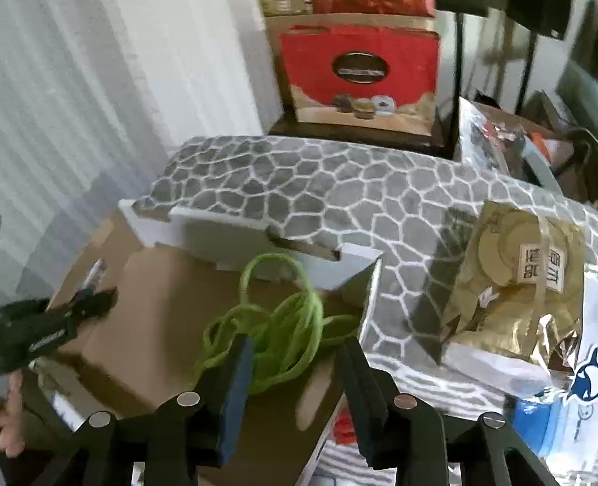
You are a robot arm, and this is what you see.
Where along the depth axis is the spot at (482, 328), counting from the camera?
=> About 5.8 in.
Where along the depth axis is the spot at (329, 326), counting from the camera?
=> About 8.4 in.
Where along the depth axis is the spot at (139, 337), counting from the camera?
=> About 9.3 in.
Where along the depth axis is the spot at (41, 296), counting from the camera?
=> About 16.1 in.
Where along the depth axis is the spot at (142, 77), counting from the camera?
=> About 13.6 in.
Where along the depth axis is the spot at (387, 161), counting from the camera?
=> About 12.4 in.
